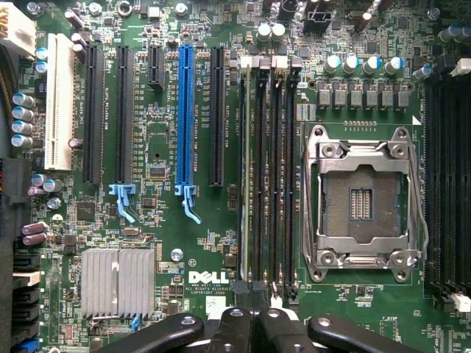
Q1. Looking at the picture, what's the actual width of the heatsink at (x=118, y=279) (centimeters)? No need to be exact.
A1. 5

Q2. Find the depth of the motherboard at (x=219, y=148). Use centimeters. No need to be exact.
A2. 19

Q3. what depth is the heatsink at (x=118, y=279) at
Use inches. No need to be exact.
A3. 7

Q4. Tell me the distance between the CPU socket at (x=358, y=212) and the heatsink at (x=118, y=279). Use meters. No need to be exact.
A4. 0.16

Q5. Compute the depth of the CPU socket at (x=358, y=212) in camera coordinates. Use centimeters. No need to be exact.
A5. 19

